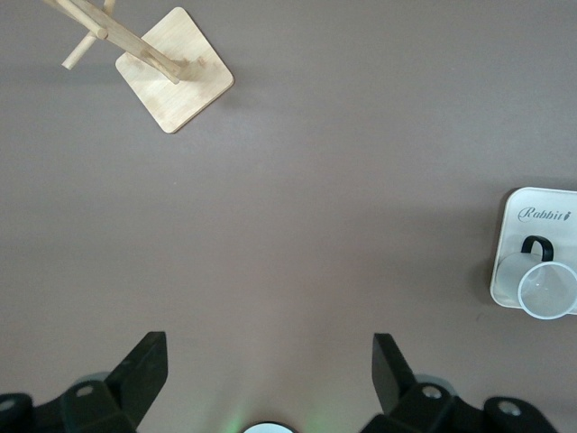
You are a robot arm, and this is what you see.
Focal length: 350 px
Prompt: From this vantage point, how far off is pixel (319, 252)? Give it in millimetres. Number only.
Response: 659

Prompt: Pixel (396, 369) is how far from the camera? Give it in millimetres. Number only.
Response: 120

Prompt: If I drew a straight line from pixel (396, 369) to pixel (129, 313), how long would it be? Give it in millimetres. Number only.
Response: 707

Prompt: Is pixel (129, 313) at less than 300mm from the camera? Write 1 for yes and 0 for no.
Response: 0

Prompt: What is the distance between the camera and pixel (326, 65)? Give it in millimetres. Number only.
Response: 610

